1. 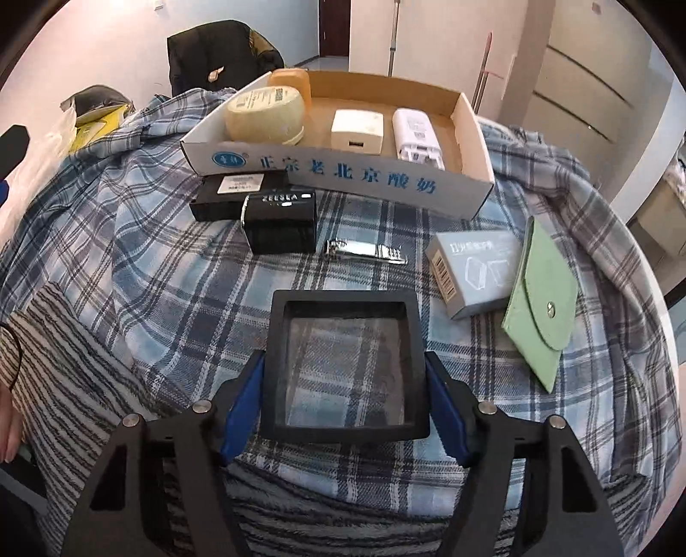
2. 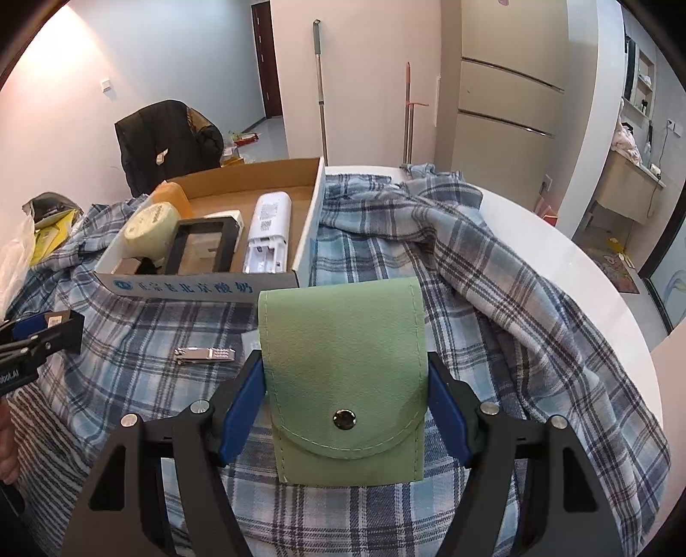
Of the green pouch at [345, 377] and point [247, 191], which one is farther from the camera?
point [247, 191]
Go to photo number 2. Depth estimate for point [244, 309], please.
20.4 centimetres
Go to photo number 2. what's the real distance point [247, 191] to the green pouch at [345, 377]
29.7 centimetres
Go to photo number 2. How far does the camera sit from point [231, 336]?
18.7 centimetres
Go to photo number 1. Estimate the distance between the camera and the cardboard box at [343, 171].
16.4 centimetres
